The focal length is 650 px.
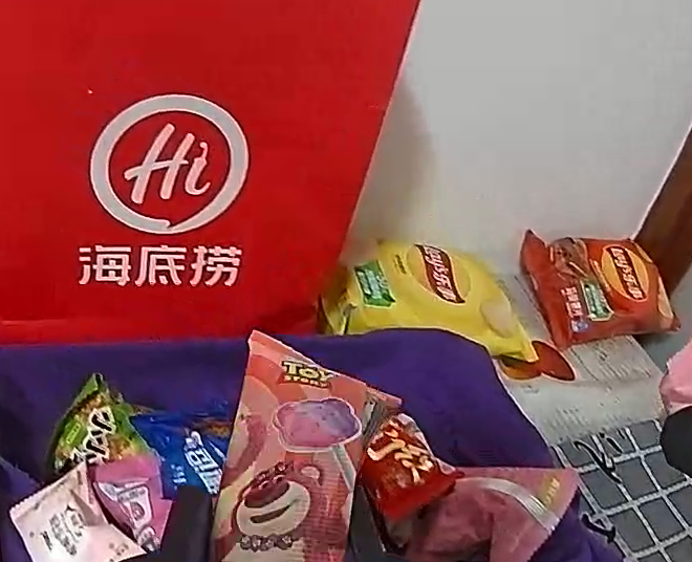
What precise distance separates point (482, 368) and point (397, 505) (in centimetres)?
15.6

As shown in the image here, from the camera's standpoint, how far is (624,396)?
544mm

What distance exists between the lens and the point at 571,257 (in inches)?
24.27

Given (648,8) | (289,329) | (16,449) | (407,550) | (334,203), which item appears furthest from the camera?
(648,8)

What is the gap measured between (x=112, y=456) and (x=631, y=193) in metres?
0.600

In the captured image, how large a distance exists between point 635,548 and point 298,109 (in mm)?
357

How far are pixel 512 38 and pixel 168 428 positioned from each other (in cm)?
39.7

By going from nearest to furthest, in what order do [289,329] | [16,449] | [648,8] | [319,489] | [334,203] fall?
[319,489], [16,449], [334,203], [289,329], [648,8]

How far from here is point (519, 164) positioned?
0.576 m

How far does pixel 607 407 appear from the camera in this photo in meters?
0.522

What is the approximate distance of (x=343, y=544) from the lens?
10.0 centimetres

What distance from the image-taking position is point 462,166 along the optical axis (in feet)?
1.813

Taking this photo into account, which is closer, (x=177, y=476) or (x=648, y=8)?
(x=177, y=476)

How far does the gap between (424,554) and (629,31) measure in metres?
0.478

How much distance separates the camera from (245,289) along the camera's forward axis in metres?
0.396

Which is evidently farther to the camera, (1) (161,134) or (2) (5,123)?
(1) (161,134)

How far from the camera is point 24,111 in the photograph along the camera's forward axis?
276 mm

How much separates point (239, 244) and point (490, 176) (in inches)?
11.26

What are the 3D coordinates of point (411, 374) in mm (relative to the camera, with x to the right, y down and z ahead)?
(47, 65, 450)

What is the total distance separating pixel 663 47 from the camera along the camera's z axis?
549mm

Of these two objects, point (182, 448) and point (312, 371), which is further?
point (182, 448)

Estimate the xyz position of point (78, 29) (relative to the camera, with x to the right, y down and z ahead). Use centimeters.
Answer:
(-11.9, -11.9, 26.3)

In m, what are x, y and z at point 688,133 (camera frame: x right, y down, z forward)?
(0.387, -0.171, 0.640)
